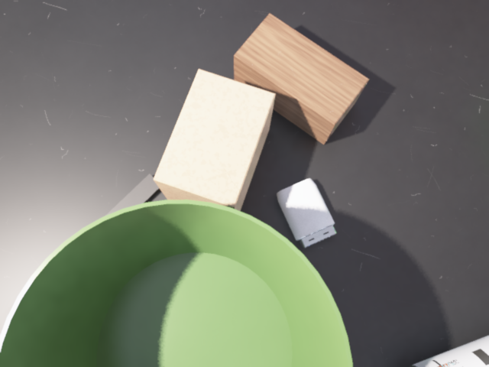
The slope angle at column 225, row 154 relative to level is 0 degrees.
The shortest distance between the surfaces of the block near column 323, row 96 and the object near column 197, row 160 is 1.6cm.
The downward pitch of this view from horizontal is 76 degrees.
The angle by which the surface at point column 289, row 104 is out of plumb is 0 degrees.
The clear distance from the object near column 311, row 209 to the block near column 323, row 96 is 3.2cm.
